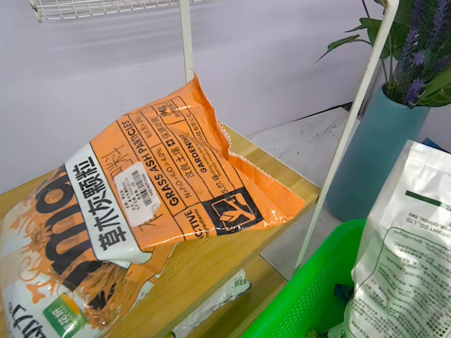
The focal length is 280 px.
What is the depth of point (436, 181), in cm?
22.1
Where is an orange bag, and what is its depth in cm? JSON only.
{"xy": [156, 186], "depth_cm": 16.6}
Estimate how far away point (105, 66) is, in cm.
44.9
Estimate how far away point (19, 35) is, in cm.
37.9
